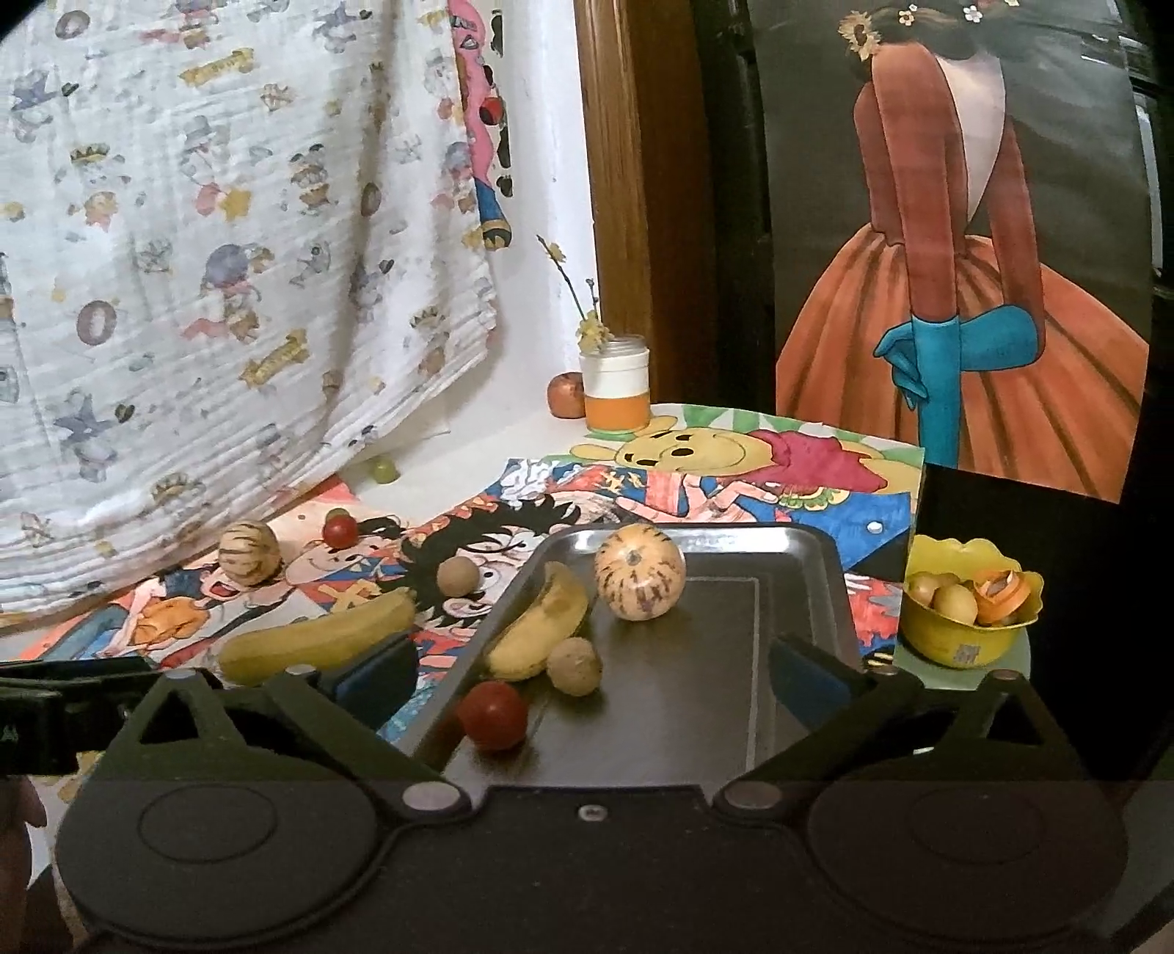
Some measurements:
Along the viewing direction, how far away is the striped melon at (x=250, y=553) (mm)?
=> About 358 millimetres.
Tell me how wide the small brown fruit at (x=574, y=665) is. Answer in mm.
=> 26 millimetres wide.
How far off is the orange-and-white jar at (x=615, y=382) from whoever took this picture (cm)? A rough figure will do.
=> About 61 centimetres.
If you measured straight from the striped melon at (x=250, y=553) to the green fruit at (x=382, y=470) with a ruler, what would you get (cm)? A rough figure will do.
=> Straight line: 20 centimetres.
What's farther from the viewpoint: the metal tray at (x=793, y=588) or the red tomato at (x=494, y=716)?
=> I'd go with the metal tray.
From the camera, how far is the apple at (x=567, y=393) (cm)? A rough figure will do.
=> Close to 69 centimetres.
